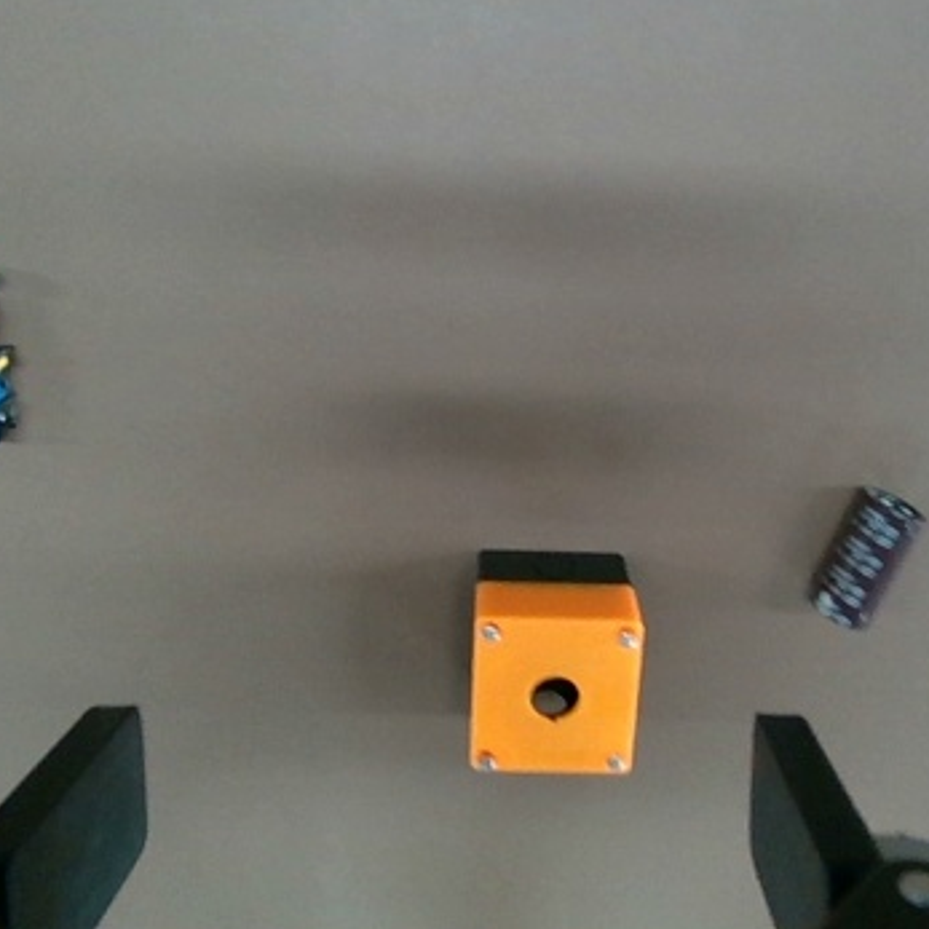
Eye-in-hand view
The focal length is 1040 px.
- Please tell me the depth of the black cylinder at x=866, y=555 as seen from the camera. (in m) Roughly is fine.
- 0.48 m.
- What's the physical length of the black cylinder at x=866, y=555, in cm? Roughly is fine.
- 6 cm.
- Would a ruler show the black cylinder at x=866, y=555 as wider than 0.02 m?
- Yes.
